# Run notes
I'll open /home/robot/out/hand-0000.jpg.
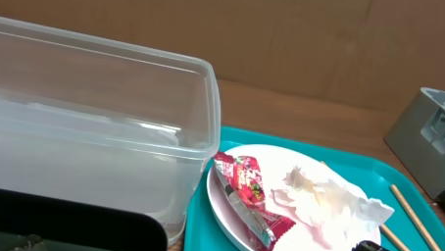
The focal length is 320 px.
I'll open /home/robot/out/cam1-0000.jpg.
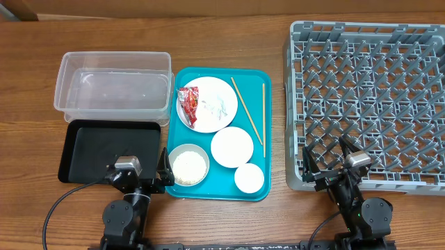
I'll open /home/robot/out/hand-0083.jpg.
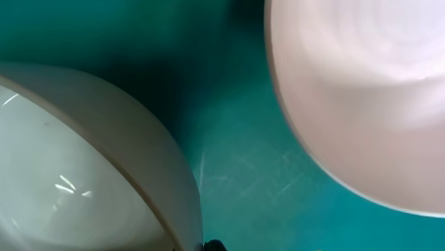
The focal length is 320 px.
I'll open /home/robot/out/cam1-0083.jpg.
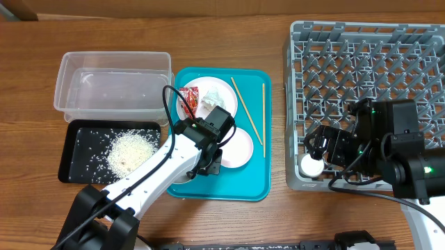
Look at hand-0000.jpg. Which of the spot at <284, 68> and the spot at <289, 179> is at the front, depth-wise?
the spot at <289, 179>
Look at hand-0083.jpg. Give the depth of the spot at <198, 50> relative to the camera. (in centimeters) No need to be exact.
~13 cm
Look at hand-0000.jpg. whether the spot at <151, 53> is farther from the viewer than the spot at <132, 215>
yes
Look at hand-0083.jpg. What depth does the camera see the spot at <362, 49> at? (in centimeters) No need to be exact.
~12 cm
